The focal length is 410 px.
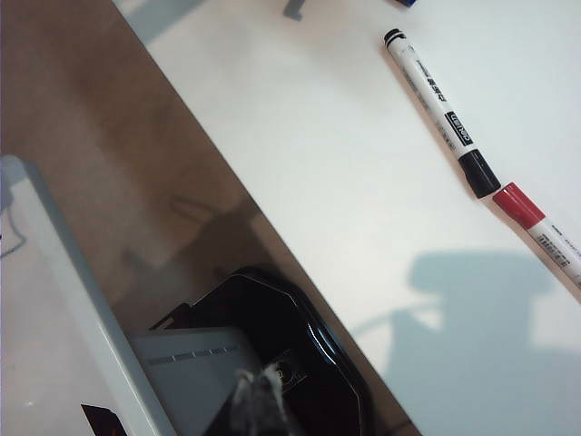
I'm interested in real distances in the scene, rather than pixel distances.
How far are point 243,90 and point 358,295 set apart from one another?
20.0cm

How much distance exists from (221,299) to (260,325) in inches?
4.90

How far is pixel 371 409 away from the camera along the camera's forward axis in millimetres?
1011

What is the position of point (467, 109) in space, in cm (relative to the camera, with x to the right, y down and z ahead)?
(12.6, -7.9, 30.5)

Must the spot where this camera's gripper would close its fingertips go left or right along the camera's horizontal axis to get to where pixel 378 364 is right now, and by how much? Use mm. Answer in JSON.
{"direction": "right", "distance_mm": 68}

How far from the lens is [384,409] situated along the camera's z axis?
1.023m

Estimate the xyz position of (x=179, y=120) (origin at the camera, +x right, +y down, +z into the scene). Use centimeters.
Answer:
(-38.2, -31.6, 135.9)

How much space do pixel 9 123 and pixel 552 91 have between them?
6.038 feet

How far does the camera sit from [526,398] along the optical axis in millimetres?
269

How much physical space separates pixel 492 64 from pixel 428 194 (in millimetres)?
106

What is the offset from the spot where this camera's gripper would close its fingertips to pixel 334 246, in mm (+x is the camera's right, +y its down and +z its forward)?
(39, -14, 224)

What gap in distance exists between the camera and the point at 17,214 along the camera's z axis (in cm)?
43.0

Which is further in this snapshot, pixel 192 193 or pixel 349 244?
pixel 192 193

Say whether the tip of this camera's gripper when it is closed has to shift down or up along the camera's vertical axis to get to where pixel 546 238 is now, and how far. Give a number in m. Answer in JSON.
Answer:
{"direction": "up", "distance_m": 0.023}

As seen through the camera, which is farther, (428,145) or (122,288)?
(122,288)

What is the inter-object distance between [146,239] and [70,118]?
1.860 feet

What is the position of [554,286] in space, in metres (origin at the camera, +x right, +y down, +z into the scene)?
(0.170, 0.046, 0.273)

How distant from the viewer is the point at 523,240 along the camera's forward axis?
11.11 inches

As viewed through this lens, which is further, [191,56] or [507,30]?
[191,56]

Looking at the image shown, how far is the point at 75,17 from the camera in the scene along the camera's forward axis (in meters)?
1.557

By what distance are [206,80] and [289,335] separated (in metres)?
0.742

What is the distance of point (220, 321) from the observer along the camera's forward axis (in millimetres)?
1041

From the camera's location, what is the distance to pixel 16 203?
43.3 cm

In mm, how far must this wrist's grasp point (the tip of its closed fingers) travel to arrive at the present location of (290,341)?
928

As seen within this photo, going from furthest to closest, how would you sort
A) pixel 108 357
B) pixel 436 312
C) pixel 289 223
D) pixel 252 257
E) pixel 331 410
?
pixel 252 257 → pixel 331 410 → pixel 108 357 → pixel 289 223 → pixel 436 312

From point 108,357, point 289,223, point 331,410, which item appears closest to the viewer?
point 289,223

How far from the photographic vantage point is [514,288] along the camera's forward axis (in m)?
0.280
